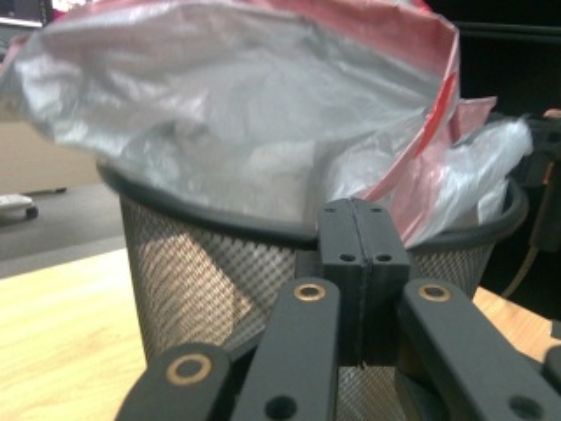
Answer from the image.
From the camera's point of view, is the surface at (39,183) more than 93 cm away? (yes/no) Yes
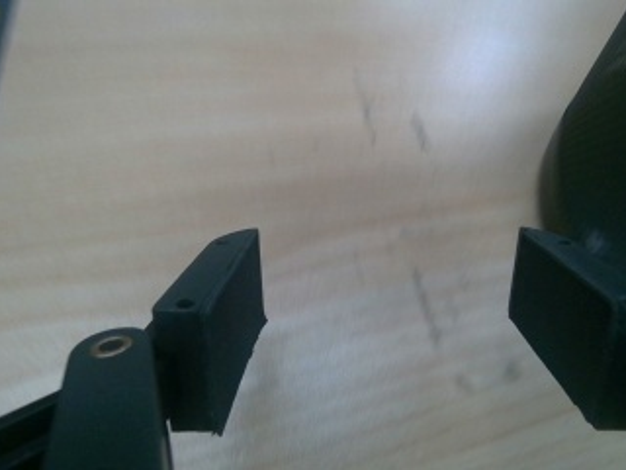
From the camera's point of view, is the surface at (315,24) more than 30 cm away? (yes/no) No
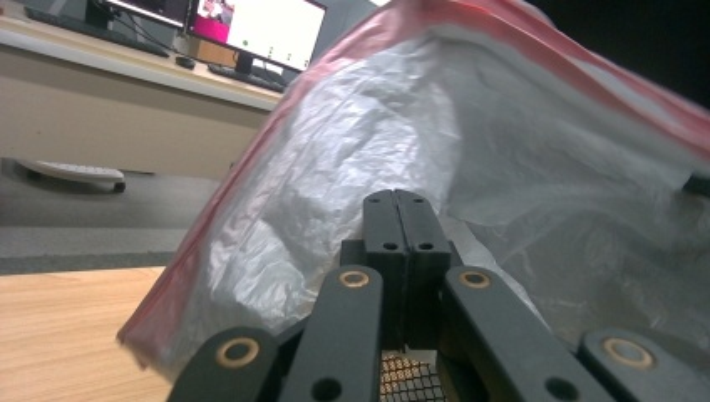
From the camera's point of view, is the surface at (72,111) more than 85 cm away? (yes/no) Yes
